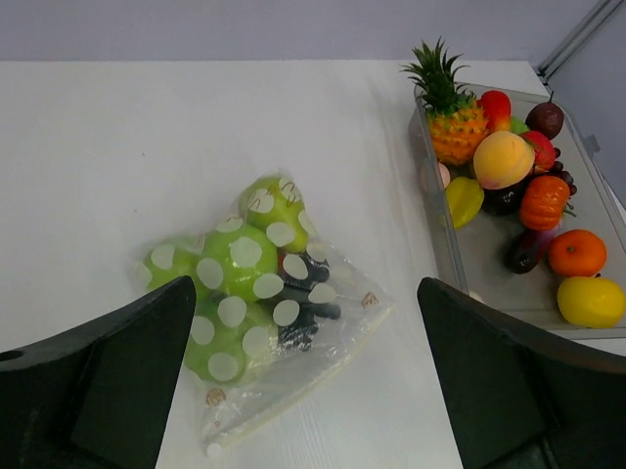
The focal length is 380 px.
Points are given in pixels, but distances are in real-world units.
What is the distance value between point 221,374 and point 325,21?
0.586 m

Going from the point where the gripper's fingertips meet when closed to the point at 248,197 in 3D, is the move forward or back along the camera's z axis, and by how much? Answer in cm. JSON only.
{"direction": "forward", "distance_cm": 24.1}

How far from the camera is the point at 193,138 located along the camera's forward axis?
1.874 ft

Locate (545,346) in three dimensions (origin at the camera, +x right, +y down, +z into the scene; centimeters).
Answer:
(5.1, 2.4, 8.3)

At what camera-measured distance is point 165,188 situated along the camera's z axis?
525 mm

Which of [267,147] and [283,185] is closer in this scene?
[283,185]

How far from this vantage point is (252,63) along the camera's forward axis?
668mm

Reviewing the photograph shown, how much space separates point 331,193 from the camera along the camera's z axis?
0.583 m

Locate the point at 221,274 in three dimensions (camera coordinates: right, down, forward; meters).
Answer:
(-0.085, 0.033, 0.350)

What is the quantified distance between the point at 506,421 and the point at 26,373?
96 mm

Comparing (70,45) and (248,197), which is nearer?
(248,197)

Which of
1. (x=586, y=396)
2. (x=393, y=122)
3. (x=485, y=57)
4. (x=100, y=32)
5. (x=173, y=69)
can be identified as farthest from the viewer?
(x=485, y=57)

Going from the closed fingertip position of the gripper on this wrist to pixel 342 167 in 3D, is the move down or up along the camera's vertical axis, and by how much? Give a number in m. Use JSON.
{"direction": "up", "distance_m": 0.132}

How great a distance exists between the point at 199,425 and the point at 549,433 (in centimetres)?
41.4

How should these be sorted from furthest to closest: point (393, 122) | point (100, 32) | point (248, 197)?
point (393, 122) → point (100, 32) → point (248, 197)

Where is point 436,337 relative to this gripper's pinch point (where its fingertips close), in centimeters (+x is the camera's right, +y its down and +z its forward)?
(4.4, 1.5, -1.7)

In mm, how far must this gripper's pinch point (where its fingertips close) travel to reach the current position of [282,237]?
230

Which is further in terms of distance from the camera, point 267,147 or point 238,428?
point 267,147

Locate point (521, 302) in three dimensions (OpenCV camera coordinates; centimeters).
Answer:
(31.4, 9.8, 57.4)

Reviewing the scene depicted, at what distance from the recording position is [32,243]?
17.81 inches

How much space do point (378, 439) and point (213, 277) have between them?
0.276 meters

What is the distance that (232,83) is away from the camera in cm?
63.8

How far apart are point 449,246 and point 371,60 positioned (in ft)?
1.473

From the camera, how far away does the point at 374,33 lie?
0.699 m

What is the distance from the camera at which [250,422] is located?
0.421m

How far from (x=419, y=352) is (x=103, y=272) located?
0.411m

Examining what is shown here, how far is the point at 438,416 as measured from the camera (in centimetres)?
47.1
